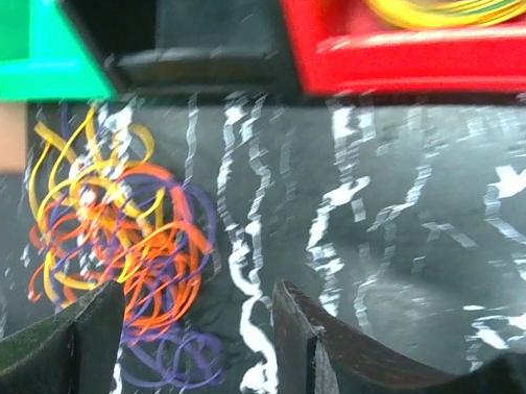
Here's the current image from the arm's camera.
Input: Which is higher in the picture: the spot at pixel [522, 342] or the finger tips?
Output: The finger tips
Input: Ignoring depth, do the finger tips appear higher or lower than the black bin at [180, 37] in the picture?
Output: Lower
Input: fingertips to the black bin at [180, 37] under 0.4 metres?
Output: Yes
